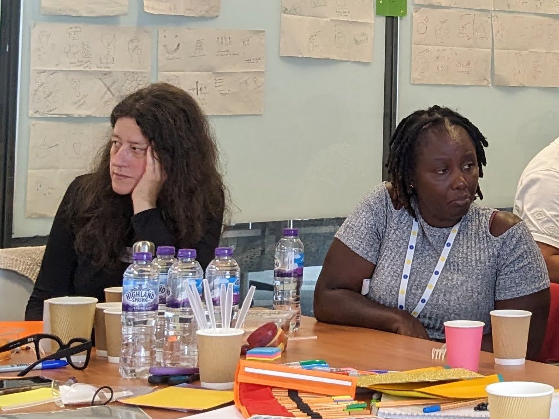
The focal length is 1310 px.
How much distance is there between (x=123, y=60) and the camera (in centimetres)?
493

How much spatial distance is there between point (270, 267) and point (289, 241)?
2.14 meters

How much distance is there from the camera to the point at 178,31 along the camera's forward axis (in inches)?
199

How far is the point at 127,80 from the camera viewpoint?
4.94 m

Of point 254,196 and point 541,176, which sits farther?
point 254,196

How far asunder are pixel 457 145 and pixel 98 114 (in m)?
1.91

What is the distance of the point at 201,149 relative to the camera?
377 cm

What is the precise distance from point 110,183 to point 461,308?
40.8 inches

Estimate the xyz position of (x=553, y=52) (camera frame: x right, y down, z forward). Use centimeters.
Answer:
(129, -74, 609)

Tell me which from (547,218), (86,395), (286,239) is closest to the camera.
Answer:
(86,395)

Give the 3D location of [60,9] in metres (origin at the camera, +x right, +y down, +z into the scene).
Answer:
(-0.75, -0.70, 4.80)

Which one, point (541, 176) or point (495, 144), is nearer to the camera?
point (541, 176)

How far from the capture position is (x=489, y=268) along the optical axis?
3.39 metres

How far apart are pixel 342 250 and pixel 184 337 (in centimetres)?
83

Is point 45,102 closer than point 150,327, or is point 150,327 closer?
point 150,327

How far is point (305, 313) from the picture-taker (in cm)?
525

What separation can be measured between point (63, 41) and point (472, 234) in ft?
6.52

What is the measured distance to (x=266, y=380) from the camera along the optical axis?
2340 mm

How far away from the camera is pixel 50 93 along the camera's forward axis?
480cm

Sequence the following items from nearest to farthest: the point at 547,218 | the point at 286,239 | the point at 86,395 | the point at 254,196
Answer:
the point at 86,395, the point at 286,239, the point at 547,218, the point at 254,196

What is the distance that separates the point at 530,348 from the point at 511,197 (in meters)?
2.68

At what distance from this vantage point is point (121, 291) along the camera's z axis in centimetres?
281

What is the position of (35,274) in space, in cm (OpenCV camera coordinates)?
(-69, 19, 397)
